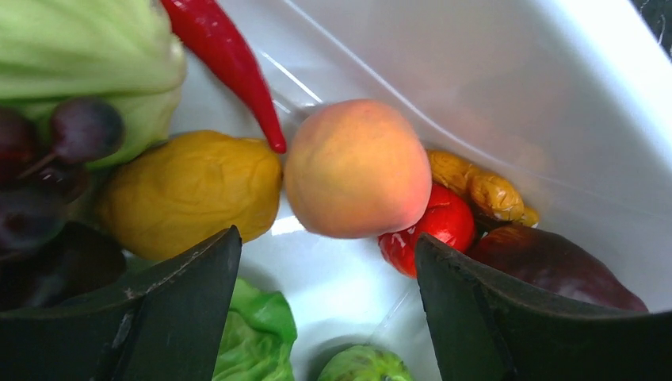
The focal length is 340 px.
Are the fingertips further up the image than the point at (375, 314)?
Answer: Yes.
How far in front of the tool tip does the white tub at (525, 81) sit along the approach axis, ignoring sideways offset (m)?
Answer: Looks like 0.012 m.
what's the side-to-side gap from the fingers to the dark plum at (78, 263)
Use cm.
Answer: About 9.4 cm left.
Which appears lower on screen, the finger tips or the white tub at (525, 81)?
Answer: In the image, the finger tips appear lower than the white tub at (525, 81).
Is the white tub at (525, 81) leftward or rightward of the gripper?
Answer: right
